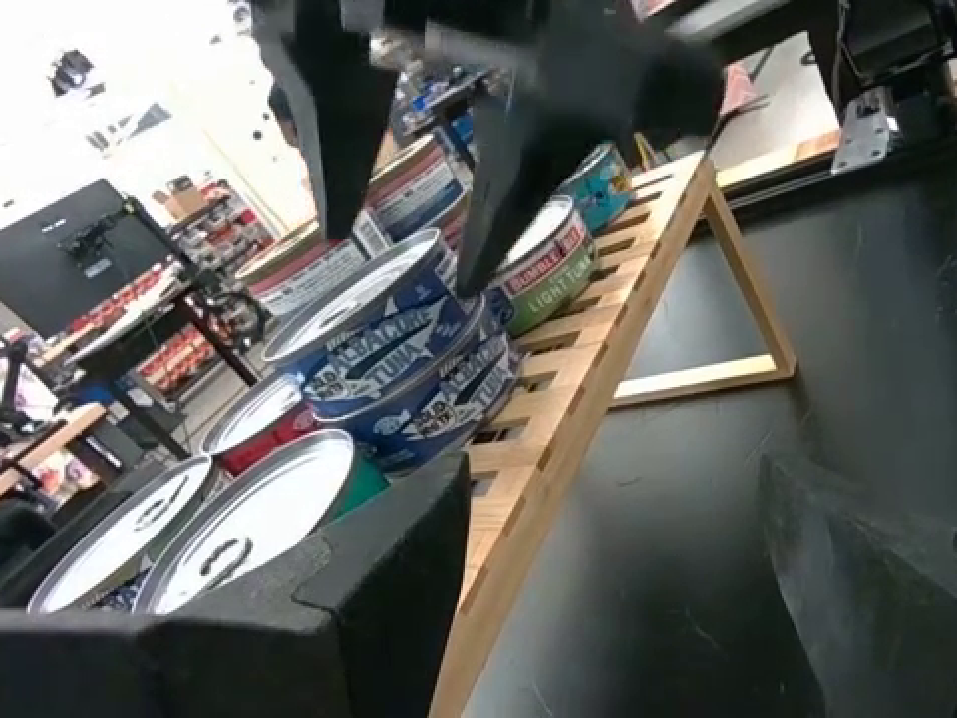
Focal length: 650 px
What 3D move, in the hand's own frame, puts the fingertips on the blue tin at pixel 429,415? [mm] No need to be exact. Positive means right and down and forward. (-57, 42, 118)
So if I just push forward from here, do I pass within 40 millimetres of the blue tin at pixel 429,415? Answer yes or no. No.
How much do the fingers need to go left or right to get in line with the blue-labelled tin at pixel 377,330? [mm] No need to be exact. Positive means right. -74
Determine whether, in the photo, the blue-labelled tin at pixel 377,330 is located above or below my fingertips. Above.
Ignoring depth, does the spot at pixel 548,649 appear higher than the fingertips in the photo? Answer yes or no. No.
